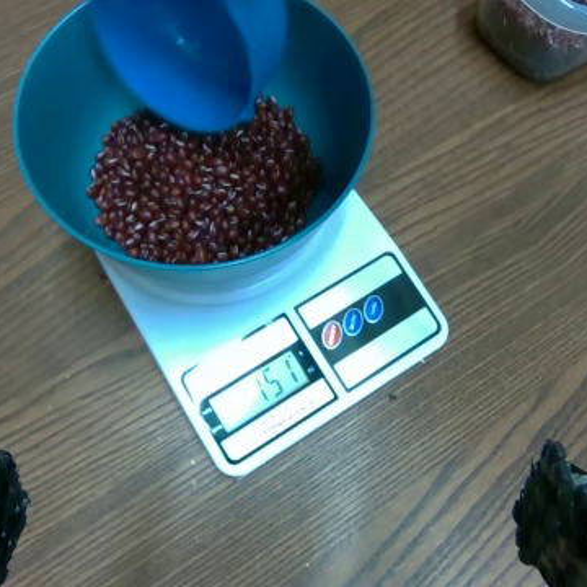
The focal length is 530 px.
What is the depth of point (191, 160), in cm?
28.4
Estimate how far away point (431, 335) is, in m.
0.303
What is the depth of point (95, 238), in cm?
26.4
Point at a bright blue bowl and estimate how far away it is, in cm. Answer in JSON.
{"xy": [75, 97], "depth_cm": 27.9}
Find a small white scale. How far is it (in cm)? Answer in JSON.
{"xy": [274, 348], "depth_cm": 29.4}
